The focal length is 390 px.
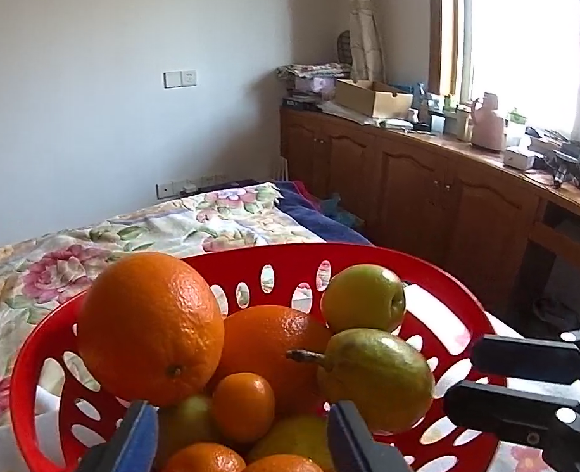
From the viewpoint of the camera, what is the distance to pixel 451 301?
0.714 feet

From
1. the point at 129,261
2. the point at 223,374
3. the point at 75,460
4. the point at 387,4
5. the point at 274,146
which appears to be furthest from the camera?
the point at 274,146

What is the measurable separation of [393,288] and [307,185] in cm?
194.8

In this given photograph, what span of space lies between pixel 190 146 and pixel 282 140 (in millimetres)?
549

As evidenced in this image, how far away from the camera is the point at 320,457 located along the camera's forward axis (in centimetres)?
15.9

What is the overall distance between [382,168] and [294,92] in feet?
2.57

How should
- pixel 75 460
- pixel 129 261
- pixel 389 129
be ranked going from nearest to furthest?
pixel 75 460 < pixel 129 261 < pixel 389 129

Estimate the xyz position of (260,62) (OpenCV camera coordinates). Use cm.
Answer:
(-13.7, -97.8, 202.1)

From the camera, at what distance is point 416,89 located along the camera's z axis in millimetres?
1736

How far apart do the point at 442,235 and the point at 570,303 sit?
0.64 meters

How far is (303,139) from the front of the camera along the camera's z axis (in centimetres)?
207.6

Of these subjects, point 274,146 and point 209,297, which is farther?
point 274,146

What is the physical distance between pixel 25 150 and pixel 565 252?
7.262 ft

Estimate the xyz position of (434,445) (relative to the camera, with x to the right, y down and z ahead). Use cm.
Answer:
(7.8, 10.3, 16.9)

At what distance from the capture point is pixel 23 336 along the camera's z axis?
0.67 metres

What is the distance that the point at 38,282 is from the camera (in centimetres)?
85.8

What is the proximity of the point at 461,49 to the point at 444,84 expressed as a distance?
226 millimetres

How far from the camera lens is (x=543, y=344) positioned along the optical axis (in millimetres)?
138

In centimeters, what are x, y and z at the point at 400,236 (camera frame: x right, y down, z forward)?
(48.0, -1.2, 164.9)

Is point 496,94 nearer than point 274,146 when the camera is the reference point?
Yes

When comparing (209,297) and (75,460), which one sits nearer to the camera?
(75,460)

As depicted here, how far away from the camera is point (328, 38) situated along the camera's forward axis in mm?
2171

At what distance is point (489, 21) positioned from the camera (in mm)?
1503
